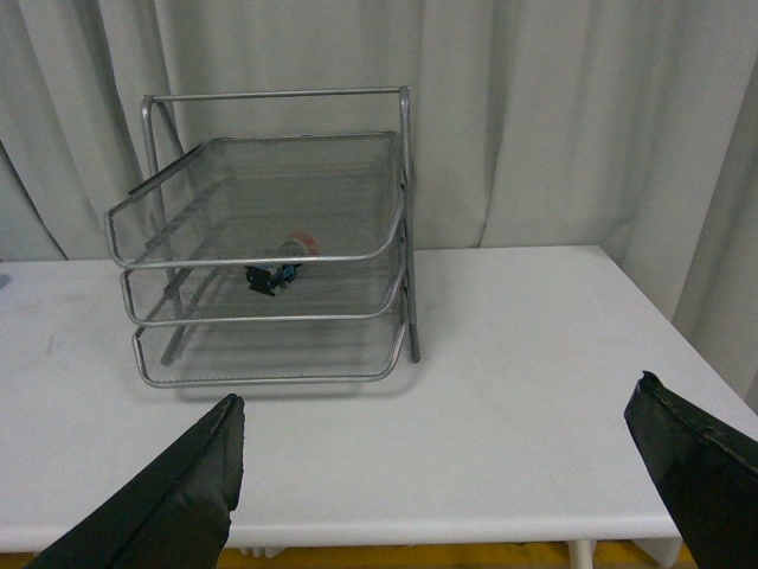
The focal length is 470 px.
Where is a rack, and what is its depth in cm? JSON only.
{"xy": [178, 231], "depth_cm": 53.0}
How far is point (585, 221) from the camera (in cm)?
70.3
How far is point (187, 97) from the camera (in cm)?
50.9
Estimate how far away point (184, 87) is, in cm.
59.8
